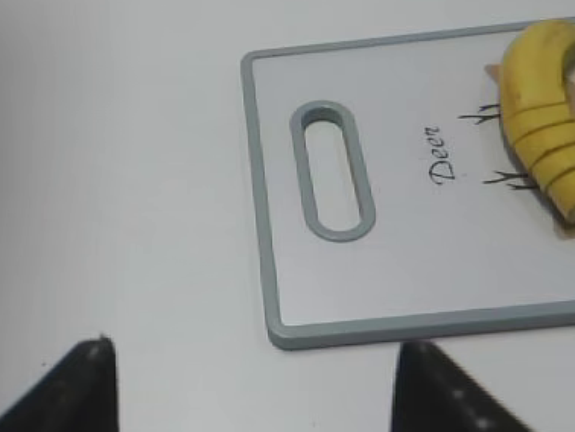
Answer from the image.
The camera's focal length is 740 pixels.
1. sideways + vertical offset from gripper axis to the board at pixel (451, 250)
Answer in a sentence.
Go 4.3 in to the right and 3.8 in down.
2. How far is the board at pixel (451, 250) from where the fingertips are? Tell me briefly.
12.0 in from the fingertips.
